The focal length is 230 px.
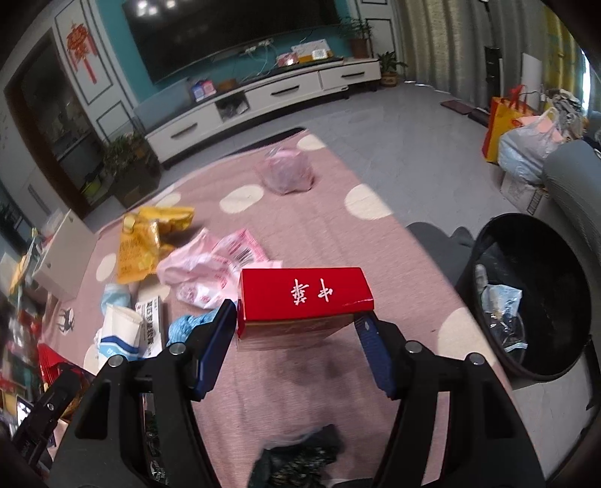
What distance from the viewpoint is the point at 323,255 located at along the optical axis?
25.2cm

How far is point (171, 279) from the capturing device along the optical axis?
221 mm

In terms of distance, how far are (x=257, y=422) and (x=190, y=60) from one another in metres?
2.136

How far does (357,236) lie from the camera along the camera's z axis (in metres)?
0.257

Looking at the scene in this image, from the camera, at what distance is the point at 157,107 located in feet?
4.374

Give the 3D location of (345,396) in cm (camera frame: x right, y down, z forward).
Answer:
(3.9, 12.6, 15.9)

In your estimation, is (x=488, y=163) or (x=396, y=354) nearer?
(x=396, y=354)

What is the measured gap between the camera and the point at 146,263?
0.891 feet

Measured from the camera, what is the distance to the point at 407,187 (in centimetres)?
87.3

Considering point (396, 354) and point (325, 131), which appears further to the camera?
point (325, 131)

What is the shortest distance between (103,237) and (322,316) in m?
0.608

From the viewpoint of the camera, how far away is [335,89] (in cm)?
160.5

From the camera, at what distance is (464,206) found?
29.10 inches

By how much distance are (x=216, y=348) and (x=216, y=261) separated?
147 millimetres

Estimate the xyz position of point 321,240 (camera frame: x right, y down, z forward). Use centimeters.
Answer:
(2.7, -0.4, 26.6)

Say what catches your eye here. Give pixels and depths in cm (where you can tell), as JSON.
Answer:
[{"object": "black round bin", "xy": [526, 296]}, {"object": "red cardboard box", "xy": [304, 296], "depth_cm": 9.3}]

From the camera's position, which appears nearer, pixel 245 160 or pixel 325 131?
pixel 245 160

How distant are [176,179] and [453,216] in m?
1.688
